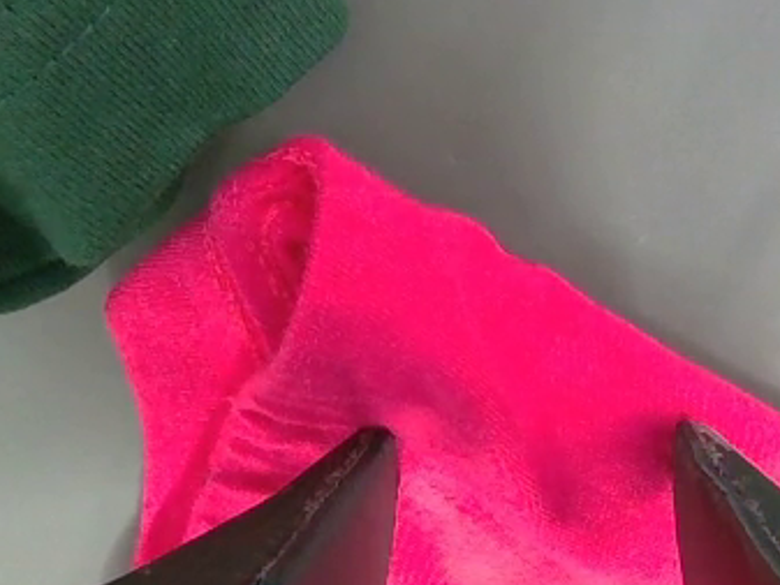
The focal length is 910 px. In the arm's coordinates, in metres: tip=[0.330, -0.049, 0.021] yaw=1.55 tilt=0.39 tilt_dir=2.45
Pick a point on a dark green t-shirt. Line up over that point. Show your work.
Dark green t-shirt: at (8, 3)
Spot straight below the gripper: (531, 446)
Offset right in the picture ≈ -0.054 m
Offset up in the picture ≈ 0.077 m
Picture right, in the arm's axes = (cos(yaw), sin(yaw)) = (cos(1.55), sin(1.55)) = (0.021, 1.000)
Picture up, in the arm's axes = (-sin(yaw), cos(yaw)) = (-1.000, 0.021)
Move = offset right × picture right + offset up × picture up = -0.054 × (0.021, 1.000) + 0.077 × (-1.000, 0.021) = (-0.078, -0.052) m
Target = tip + move = (0.330, -0.049) + (-0.078, -0.052) = (0.252, -0.101) m
Distance to move = √((-0.078)² + (-0.052)²) = 0.094 m
Lined up to begin with (within 0.02 m)? 0.094 ≥ 0.02, so no
